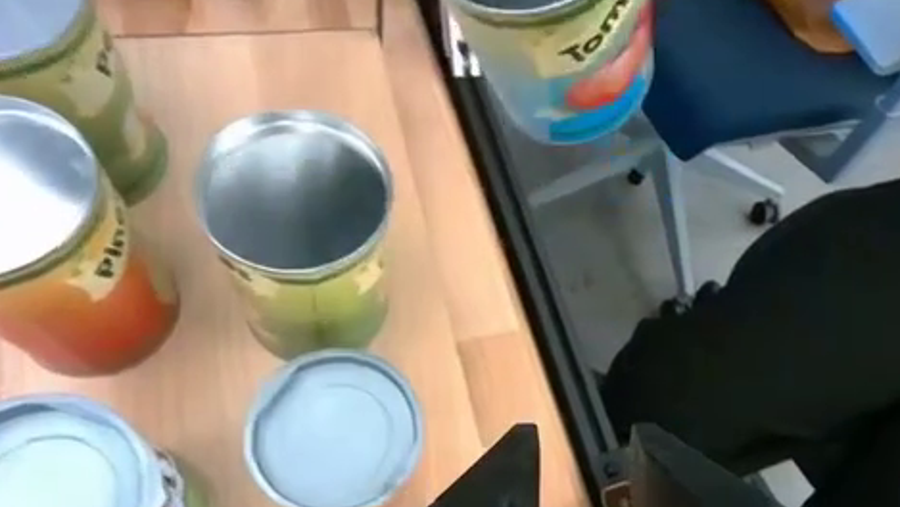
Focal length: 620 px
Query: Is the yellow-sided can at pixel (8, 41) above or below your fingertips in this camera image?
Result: above
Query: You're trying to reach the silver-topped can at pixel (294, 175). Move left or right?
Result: left
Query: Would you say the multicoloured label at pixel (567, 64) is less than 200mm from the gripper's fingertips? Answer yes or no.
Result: yes
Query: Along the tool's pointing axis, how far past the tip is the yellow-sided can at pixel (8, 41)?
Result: approx. 136mm
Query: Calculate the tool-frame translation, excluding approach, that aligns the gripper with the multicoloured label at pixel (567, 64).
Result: 2mm right and 69mm up
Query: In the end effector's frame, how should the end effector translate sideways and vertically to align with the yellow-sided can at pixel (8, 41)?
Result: 188mm left and 80mm up
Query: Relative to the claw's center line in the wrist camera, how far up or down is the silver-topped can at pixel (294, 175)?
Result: 35mm up
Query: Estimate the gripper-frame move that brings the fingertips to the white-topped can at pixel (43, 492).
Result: 156mm left, 52mm down and 62mm forward
